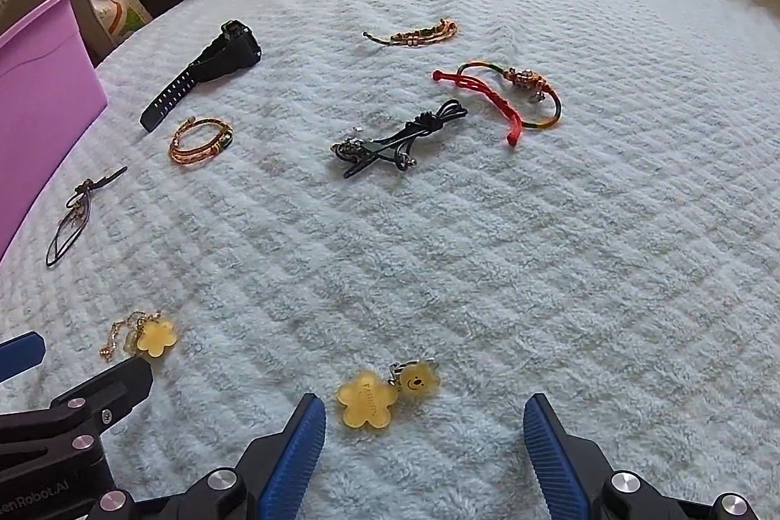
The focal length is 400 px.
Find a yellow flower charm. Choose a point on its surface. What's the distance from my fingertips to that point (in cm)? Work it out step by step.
Where the fingertips would meet: at (427, 420), depth: about 12.9 cm
Yellow flower charm: at (370, 396), depth: about 13.3 cm
Ahead = object depth - fingertip depth = 13.3 - 12.9 = 0.4 cm
Right of the fingertips: about -2.0 cm
Down from the fingertips: about -0.7 cm
Distance = sqrt(ahead^2 + right^2 + down^2) = sqrt(0.4^2 + (-2.0)^2 + (-0.7)^2) = 2.2 cm
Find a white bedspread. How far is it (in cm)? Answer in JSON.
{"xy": [704, 260], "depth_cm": 14.7}
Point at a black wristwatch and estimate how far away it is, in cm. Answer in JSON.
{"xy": [235, 50], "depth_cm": 26.4}
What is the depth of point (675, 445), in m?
0.113
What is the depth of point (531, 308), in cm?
14.4
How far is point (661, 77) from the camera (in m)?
0.229
